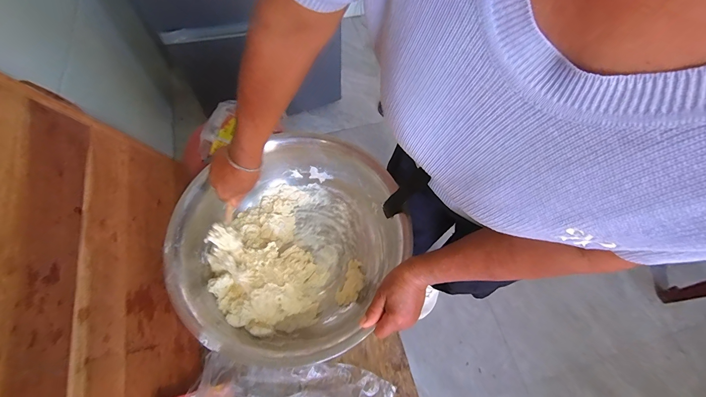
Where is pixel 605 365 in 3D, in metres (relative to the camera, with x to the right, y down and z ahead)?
(0.840, 0.555, 1.053)

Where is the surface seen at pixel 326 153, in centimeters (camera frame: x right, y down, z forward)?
(-5.3, -8.8, 62.1)

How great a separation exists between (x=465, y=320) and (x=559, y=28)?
1.130m

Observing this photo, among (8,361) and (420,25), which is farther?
(8,361)

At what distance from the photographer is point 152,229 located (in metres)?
0.551

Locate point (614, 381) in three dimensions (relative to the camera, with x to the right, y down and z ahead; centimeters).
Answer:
(85.1, 59.5, 103.0)

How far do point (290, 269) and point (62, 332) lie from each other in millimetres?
302

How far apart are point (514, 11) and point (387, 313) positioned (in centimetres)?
37.4

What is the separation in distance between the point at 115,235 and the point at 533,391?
1.244 meters

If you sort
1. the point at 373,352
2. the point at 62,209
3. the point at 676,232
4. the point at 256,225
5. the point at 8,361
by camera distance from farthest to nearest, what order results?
1. the point at 256,225
2. the point at 373,352
3. the point at 62,209
4. the point at 8,361
5. the point at 676,232

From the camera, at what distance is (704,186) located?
0.159 metres

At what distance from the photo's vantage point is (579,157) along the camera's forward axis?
18.8 cm

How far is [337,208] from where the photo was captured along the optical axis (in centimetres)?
67.8

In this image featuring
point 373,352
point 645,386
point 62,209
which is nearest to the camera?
point 62,209

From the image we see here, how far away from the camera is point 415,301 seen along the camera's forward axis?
449 millimetres

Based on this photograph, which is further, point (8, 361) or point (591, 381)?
point (591, 381)

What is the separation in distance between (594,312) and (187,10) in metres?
1.688

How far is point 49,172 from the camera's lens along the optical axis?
443mm

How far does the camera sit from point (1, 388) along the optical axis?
0.320 meters

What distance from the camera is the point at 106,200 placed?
49.8cm

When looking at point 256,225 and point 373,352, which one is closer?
point 373,352

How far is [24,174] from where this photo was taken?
0.413 metres

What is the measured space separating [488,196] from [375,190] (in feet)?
1.183
